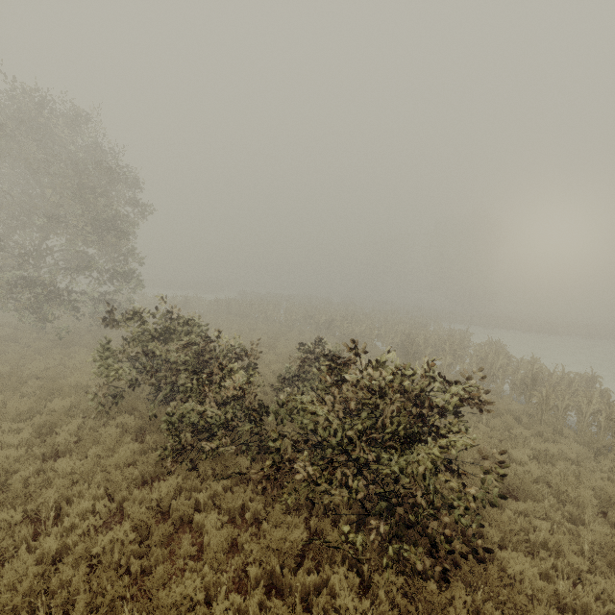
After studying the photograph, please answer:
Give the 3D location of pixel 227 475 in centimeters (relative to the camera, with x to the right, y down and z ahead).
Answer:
(-184, 384, 705)

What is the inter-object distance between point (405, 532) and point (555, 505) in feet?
13.3

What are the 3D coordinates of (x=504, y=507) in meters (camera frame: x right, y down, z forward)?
(4.31, 4.38, 6.72)

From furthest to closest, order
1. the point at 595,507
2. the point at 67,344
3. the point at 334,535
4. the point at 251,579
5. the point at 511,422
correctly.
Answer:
the point at 67,344
the point at 511,422
the point at 595,507
the point at 334,535
the point at 251,579

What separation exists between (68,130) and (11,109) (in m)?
2.07

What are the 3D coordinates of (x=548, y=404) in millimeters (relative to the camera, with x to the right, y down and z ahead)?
(8703, 3491, 11117)

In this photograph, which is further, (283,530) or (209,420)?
(209,420)

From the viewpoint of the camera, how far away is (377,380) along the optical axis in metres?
5.85

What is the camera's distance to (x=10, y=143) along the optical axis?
44.9 feet

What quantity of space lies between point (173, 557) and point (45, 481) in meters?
3.53

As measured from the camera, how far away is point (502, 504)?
703cm

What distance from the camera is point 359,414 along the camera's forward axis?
6094mm

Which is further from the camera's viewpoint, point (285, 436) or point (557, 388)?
point (557, 388)

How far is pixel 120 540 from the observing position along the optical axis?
5.03 metres

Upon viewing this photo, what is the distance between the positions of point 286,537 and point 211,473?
8.28ft

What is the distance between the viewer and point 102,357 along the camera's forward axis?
28.0 ft

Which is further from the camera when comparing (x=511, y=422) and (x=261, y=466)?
(x=511, y=422)

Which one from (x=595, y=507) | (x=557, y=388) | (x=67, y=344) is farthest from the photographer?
(x=67, y=344)

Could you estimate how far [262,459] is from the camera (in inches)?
320
